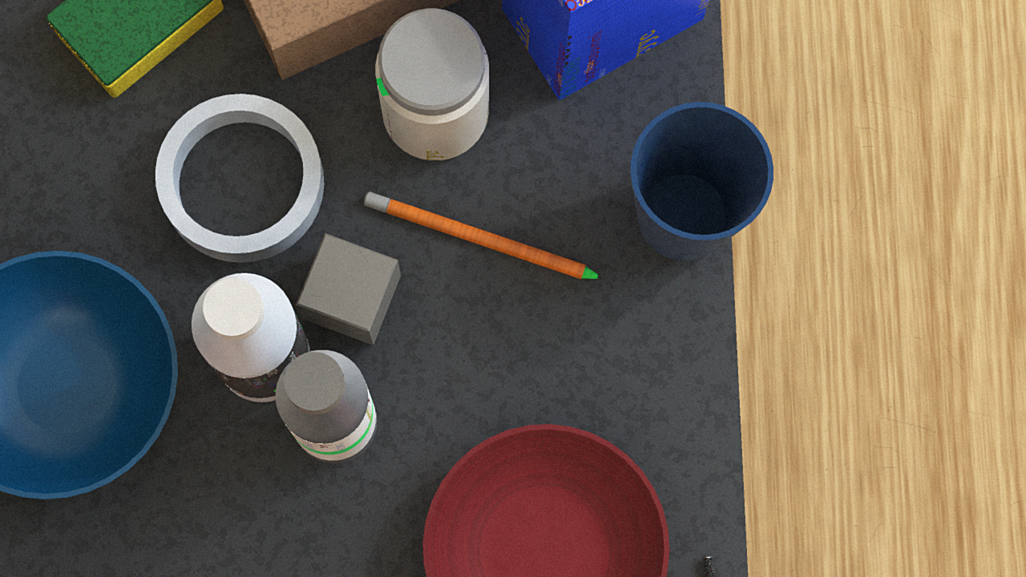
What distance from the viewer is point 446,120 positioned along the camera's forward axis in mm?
1079

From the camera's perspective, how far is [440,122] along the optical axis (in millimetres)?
1079

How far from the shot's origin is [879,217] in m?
1.92

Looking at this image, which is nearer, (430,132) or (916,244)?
(430,132)

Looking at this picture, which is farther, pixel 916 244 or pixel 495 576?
pixel 916 244

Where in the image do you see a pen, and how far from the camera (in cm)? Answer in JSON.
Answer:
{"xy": [478, 236], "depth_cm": 114.1}

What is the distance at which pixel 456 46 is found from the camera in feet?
3.50

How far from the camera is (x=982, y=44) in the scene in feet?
6.42

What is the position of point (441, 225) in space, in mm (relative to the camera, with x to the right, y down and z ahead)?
(-42, -37, 1142)

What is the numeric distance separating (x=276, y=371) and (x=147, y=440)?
0.294ft

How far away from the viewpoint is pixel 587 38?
108.0cm

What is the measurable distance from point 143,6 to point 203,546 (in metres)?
0.32

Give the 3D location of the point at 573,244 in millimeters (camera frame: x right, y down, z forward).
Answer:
(36, -26, 1150)

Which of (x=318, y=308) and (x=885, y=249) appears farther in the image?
(x=885, y=249)

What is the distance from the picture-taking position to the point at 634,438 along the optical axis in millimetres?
1126

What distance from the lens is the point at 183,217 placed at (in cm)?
112.5

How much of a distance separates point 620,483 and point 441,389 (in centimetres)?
11.8

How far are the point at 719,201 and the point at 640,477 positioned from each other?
6.98 inches
